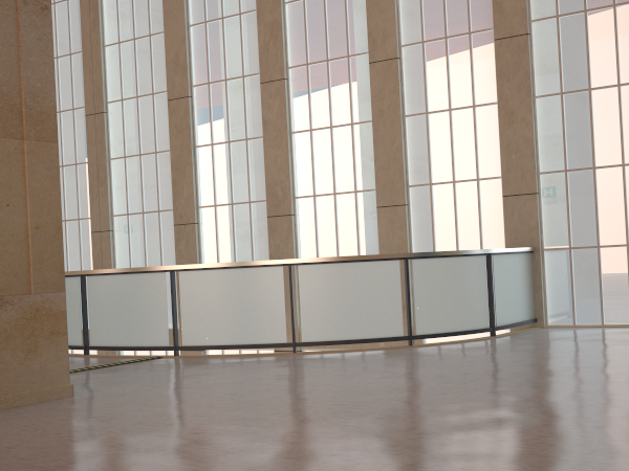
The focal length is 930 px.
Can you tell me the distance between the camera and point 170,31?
85.7ft

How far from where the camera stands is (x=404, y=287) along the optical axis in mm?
21971

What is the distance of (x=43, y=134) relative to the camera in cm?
1281

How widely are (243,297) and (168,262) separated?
938cm

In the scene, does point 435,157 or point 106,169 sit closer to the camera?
point 435,157

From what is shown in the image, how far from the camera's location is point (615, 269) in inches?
759

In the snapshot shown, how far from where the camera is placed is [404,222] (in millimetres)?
21957

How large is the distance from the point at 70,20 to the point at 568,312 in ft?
57.8

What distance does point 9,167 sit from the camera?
1236 centimetres

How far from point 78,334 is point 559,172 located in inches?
425

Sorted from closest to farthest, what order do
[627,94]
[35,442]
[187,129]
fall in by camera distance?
[35,442] < [627,94] < [187,129]

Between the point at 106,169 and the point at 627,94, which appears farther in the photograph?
the point at 106,169

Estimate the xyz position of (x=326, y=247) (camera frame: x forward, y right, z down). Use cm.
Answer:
(2339, 31, 31)

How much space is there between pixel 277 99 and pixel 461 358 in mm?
11163

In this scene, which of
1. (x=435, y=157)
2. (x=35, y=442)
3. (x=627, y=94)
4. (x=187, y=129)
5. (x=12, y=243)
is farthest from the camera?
(x=187, y=129)

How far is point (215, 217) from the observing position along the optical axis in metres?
25.4

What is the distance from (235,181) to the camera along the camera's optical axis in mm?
25025

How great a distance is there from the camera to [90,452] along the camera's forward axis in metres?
8.73

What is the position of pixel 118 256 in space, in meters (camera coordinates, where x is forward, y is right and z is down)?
(27.51, -5.74, 0.64)

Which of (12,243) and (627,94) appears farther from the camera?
(627,94)

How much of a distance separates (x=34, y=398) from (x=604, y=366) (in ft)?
25.6

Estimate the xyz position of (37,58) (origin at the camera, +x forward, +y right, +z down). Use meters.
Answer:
(12.81, -3.77, -2.41)

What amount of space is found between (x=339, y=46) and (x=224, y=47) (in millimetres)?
3653
